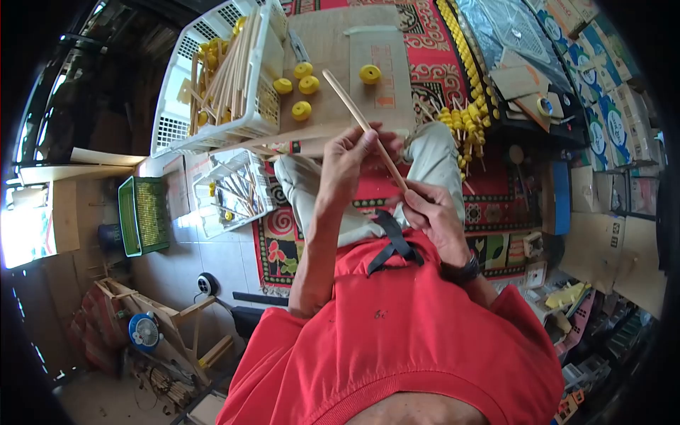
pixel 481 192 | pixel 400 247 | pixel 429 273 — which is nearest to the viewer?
pixel 429 273

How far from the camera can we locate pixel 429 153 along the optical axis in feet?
1.75

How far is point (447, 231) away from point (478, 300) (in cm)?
14.2

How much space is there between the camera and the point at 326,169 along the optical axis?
0.29 metres

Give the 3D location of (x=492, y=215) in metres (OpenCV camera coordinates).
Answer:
(0.780, -0.025, 0.920)

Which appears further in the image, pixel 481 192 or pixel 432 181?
pixel 481 192

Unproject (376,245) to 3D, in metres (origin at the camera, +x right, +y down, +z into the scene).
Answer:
(0.082, 0.057, 0.490)

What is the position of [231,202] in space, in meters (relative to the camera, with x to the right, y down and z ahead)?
(-0.616, -0.103, 1.122)

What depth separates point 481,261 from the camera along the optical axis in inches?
37.47

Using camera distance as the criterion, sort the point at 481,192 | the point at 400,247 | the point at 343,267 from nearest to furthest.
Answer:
the point at 400,247 → the point at 343,267 → the point at 481,192

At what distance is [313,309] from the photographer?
33.3cm

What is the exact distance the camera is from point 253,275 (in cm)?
121.7

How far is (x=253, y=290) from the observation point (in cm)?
122.8

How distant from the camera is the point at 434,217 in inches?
11.45

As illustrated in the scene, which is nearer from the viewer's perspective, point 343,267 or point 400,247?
point 400,247

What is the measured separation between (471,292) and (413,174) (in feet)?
1.17

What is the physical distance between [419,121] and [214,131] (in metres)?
0.94

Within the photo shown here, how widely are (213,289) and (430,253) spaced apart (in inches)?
56.66

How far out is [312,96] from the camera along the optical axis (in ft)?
1.48

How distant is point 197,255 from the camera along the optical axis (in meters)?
1.35

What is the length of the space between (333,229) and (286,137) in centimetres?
28.9

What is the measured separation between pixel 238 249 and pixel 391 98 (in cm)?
120.1
